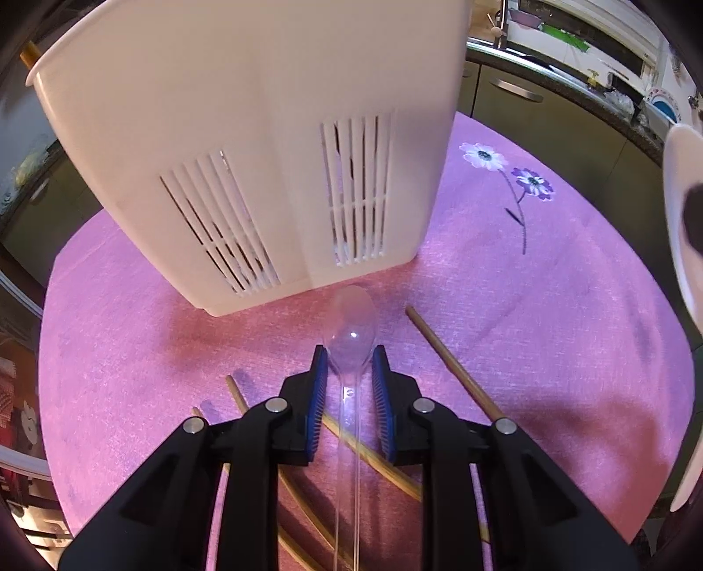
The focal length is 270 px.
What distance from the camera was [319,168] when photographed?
83 millimetres

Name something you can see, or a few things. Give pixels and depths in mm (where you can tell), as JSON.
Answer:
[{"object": "clear plastic spoon", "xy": [351, 330]}, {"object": "white plastic spoon", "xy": [683, 167]}, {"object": "purple tablecloth", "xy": [505, 307], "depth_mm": 140}, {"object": "white slotted utensil holder", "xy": [246, 145], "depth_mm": 67}]

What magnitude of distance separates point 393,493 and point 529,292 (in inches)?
5.48

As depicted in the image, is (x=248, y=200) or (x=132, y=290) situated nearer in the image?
(x=248, y=200)

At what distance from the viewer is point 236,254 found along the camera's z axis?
0.10 m

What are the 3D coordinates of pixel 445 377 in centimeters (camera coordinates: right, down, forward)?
(4.8, 4.4, 12.3)

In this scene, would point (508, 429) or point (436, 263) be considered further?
point (436, 263)

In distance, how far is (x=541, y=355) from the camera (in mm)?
123

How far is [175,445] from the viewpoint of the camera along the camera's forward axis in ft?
0.18

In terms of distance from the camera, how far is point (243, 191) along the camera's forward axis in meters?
0.08

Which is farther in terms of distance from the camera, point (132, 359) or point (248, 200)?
point (132, 359)

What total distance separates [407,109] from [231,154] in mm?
56

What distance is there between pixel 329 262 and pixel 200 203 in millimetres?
68

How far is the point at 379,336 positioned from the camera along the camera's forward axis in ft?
0.44

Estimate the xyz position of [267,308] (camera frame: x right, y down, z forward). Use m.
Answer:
(-0.045, 0.011, 0.147)

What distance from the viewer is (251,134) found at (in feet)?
0.21

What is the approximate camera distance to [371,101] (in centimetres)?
6.5

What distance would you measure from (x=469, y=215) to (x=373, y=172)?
0.12 meters
